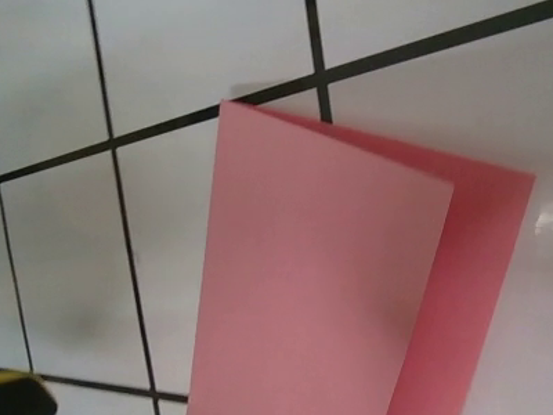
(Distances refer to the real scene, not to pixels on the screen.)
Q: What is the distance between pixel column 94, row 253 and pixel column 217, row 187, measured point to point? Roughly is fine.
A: Approximately 9 cm.
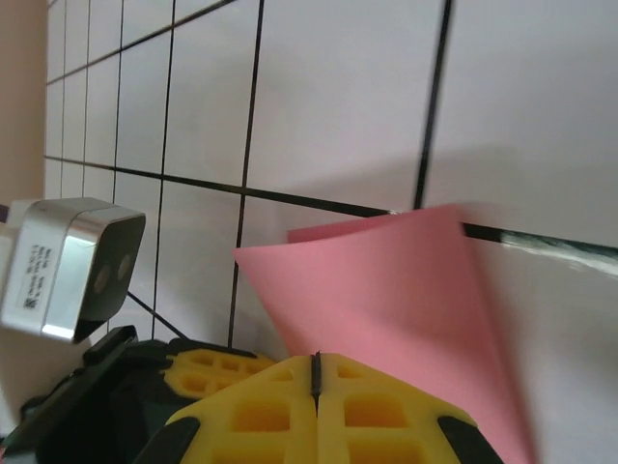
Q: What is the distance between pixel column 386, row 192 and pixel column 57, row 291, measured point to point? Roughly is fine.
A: Approximately 11 cm.
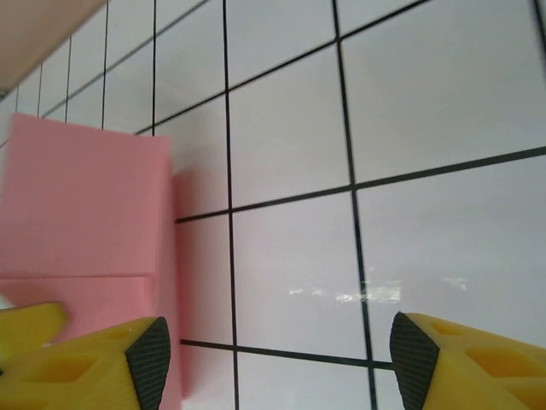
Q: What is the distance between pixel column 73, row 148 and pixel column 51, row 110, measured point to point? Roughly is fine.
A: Approximately 35 cm.
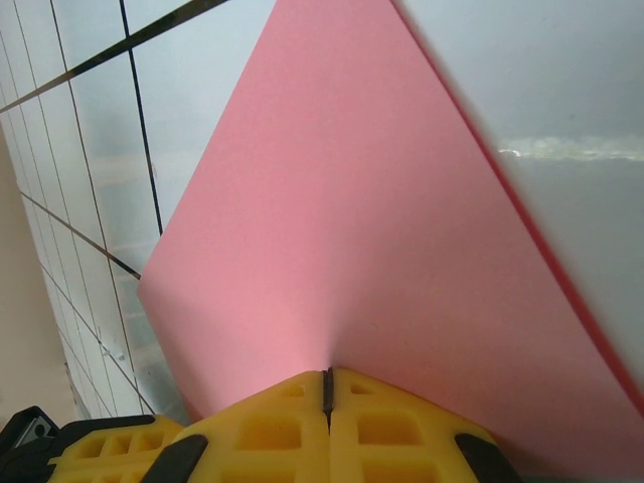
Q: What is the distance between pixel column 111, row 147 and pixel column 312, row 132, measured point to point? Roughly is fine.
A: Approximately 14 cm.
